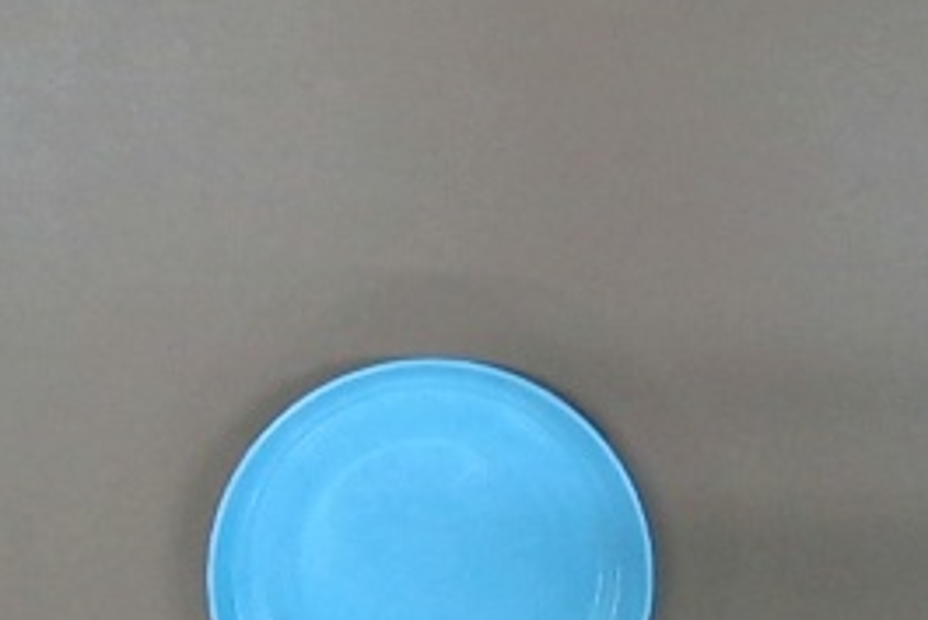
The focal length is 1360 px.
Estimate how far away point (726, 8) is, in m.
0.624
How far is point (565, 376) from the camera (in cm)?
63.0
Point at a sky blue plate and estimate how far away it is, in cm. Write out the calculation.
Location: (432, 551)
Opposite edges: (211, 577), (653, 577)
Size in pixels = 653 − 211 = 442 px
Actual size ≈ 19.9 cm
Distance from the camera = focal length × actual size ÷ size in pixels = 1360 × 19.9 ÷ 442 = 61.2 cm
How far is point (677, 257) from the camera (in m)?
0.628
